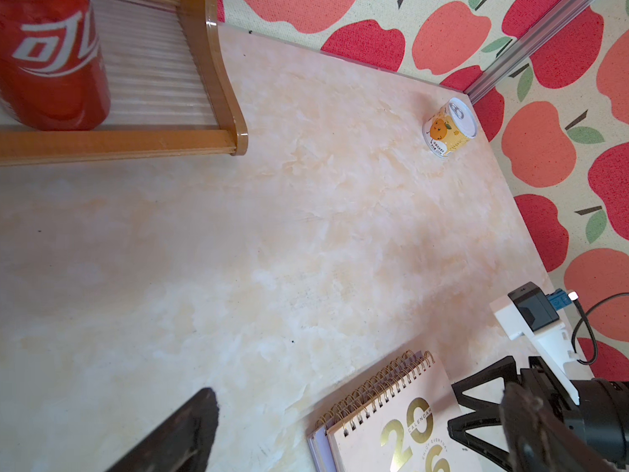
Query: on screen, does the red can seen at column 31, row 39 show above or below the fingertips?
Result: above
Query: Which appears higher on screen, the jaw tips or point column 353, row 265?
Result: point column 353, row 265
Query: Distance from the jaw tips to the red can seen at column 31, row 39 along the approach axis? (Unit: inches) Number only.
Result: 4.3
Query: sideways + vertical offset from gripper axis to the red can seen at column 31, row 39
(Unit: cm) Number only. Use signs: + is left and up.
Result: [16.7, 11.0]
